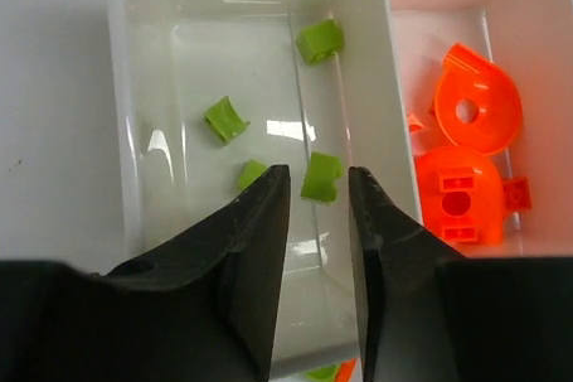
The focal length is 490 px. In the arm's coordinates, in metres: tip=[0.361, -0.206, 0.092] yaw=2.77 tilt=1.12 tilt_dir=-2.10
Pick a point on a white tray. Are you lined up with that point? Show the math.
White tray: at (121, 66)
Spot straight below the gripper: (278, 194)
Offset right in the image ≈ -0.058 m
Offset up in the image ≈ 0.029 m
Image right, in the arm's axes = (cos(yaw), sin(yaw)) = (cos(2.77), sin(2.77)) = (-0.932, 0.363)
Image up, in the arm's axes = (-sin(yaw), cos(yaw)) = (-0.363, -0.932)
Move = offset right × image right + offset up × image up = -0.058 × (-0.932, 0.363) + 0.029 × (-0.363, -0.932) = (0.044, -0.048) m
Target = tip + move = (0.361, -0.206) + (0.044, -0.048) = (0.405, -0.254) m
Distance to move = √(0.044² + (-0.048)²) = 0.065 m
Lined up (within 0.02 m)? 0.065 ≥ 0.02, so no
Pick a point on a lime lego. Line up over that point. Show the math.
Lime lego: at (323, 165)
Spot straight below the gripper: (278, 194)
Offset right in the image ≈ 0.020 m
Offset up in the image ≈ 0.013 m
Image right, in the arm's axes = (cos(yaw), sin(yaw)) = (cos(2.77), sin(2.77)) = (-0.932, 0.363)
Image up, in the arm's axes = (-sin(yaw), cos(yaw)) = (-0.363, -0.932)
Move = offset right × image right + offset up × image up = 0.020 × (-0.932, 0.363) + 0.013 × (-0.363, -0.932) = (-0.023, -0.005) m
Target = tip + move = (0.361, -0.206) + (-0.023, -0.005) = (0.338, -0.211) m
Distance to move = √((-0.023)² + (-0.005)²) = 0.024 m
Already lined up (within 0.02 m)? 0.024 ≥ 0.02, so no
